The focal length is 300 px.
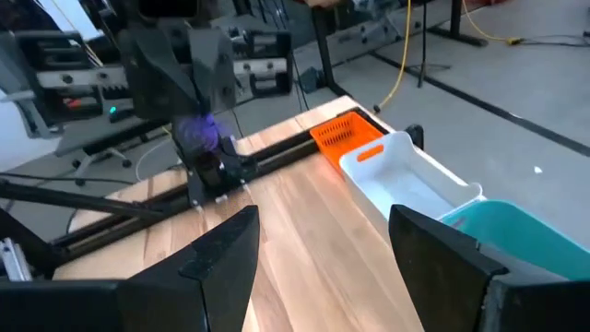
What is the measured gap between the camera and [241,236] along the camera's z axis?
0.259ft

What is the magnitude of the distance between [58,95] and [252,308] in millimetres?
361

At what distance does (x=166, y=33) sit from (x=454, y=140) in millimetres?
1946

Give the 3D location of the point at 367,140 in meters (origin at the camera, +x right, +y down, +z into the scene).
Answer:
(0.144, -0.054, 0.645)

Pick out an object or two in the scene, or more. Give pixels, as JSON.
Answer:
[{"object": "purple decoration", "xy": [197, 136]}]

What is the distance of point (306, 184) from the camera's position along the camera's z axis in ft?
2.002

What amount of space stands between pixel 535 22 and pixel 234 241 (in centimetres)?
380.0

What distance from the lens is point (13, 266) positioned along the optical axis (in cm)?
52.4

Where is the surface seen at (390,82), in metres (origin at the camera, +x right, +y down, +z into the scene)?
(0.783, -0.724, 2.597)

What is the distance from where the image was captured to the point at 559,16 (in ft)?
9.179

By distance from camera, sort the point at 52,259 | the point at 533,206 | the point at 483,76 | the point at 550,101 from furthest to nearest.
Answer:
the point at 483,76 → the point at 550,101 → the point at 533,206 → the point at 52,259

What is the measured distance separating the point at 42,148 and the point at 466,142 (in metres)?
3.493

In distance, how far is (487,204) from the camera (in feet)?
1.264

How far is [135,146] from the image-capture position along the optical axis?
2777 millimetres

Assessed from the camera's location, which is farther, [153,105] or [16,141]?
[16,141]

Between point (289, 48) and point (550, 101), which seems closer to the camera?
point (289, 48)

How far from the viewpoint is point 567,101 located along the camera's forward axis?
73.68 inches

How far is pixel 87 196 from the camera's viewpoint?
55.8cm
